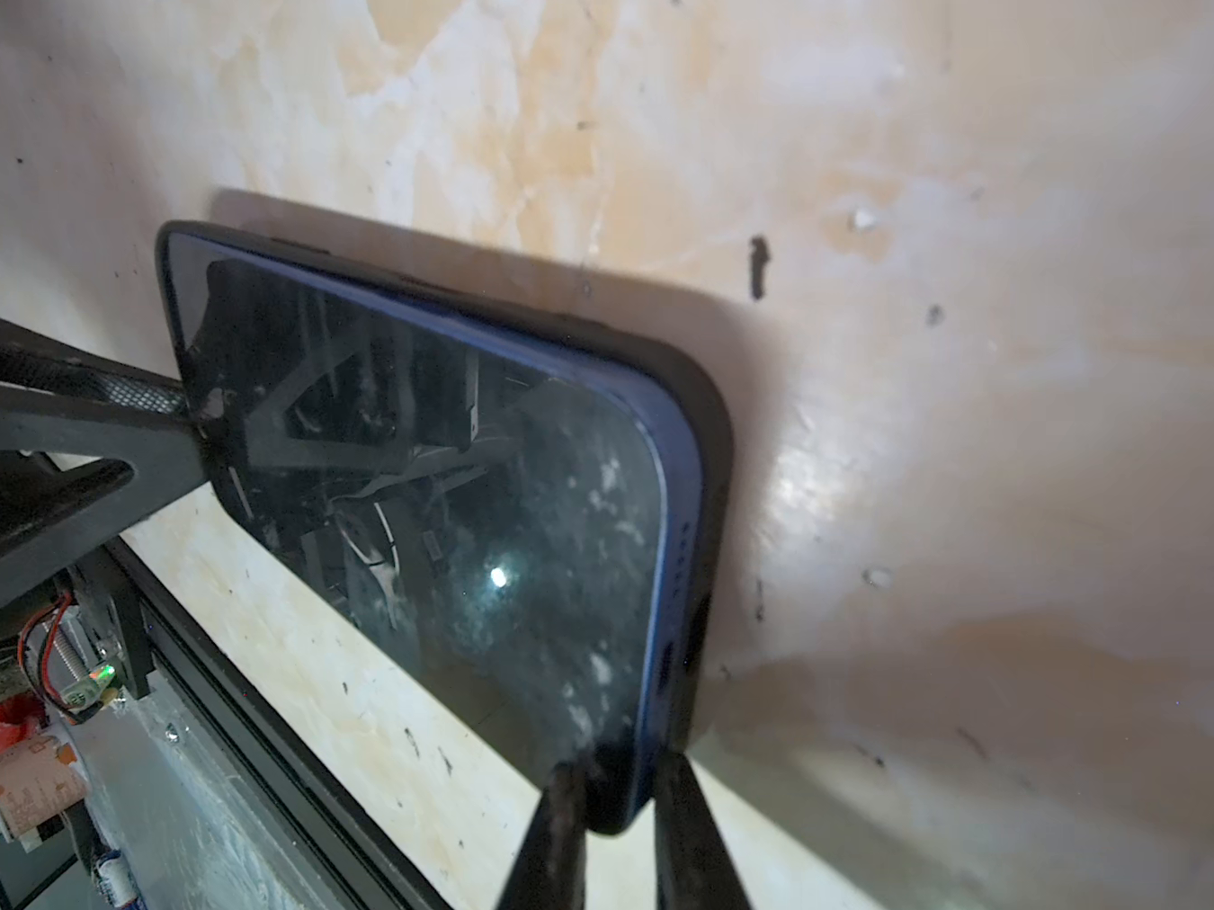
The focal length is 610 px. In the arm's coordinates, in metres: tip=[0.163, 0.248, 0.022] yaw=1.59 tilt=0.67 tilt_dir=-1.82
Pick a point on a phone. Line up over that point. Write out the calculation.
Phone: at (472, 461)
Going straight down, the gripper lands at: (609, 790)
Offset right in the picture ≈ -0.023 m
Offset up in the picture ≈ 0.047 m
Picture right, in the arm's axes = (cos(yaw), sin(yaw)) = (cos(1.59), sin(1.59)) = (-0.019, 1.000)
Picture up, in the arm's axes = (-sin(yaw), cos(yaw)) = (-1.000, -0.019)
Move = offset right × picture right + offset up × picture up = -0.023 × (-0.019, 1.000) + 0.047 × (-1.000, -0.019) = (-0.047, -0.024) m
Target = tip + move = (0.163, 0.248) + (-0.047, -0.024) = (0.116, 0.224) m
Distance to move = √((-0.047)² + (-0.024)²) = 0.053 m
Lined up before moving (within 0.02 m)? 0.053 ≥ 0.02, so no
